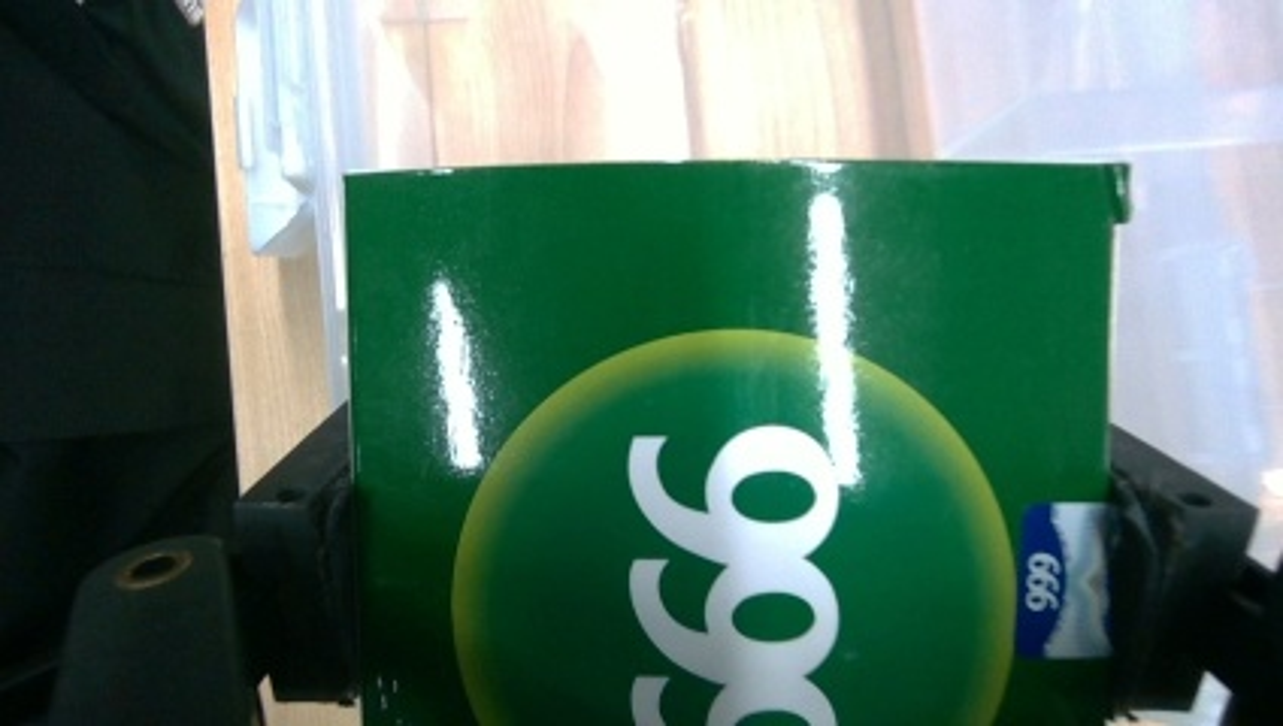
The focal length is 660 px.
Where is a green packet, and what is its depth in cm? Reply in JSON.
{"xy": [733, 373], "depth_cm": 6.5}
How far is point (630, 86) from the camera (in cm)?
23.9
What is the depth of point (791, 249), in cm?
6.5
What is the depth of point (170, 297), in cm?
24.4
